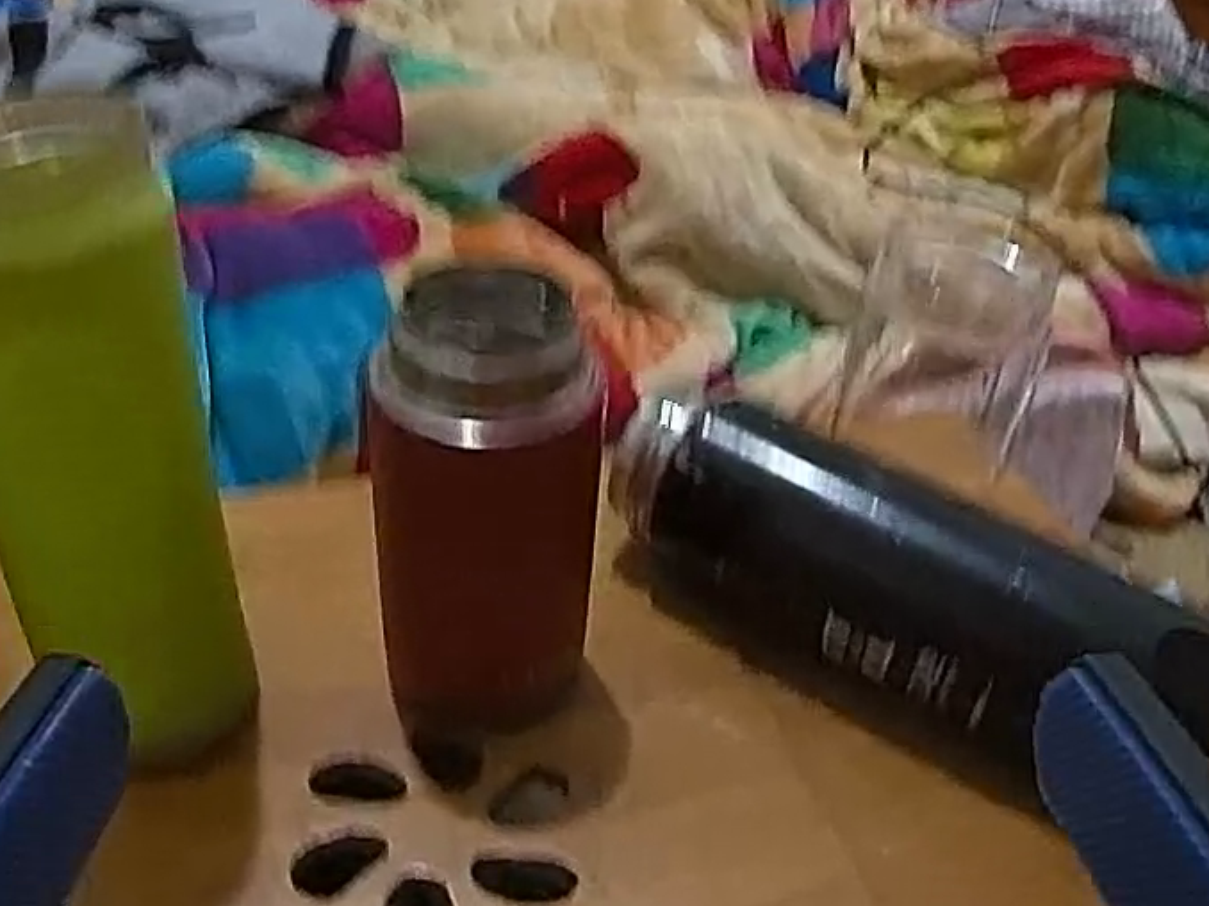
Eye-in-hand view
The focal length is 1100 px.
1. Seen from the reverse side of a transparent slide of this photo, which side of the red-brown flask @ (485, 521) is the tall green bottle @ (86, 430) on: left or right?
Right.
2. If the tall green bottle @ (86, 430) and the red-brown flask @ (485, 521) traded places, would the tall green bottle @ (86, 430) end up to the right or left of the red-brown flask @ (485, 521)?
Right.
